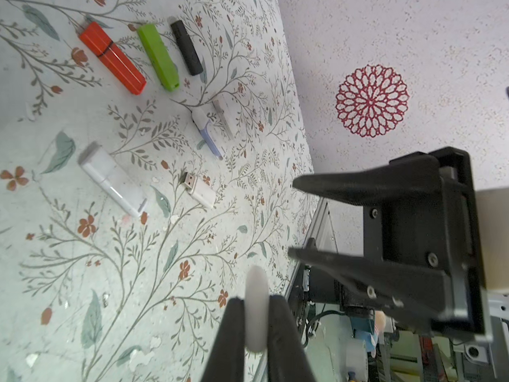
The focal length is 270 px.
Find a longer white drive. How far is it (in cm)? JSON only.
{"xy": [111, 177], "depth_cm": 18.7}
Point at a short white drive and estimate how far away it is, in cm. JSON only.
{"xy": [198, 191], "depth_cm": 27.1}
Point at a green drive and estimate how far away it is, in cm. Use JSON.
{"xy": [160, 57], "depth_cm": 24.4}
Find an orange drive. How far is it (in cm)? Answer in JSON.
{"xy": [113, 57], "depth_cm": 20.1}
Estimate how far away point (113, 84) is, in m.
0.206
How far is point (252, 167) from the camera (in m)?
0.389
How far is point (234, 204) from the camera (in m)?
0.334
